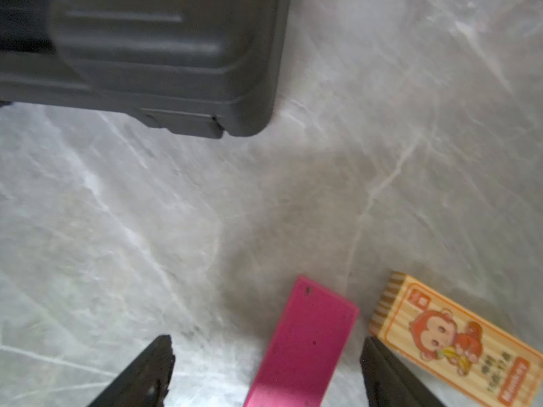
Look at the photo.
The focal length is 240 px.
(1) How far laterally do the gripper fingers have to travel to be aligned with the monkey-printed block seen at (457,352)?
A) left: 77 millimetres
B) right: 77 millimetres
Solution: B
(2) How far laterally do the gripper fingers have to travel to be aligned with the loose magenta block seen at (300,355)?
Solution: right: 14 millimetres
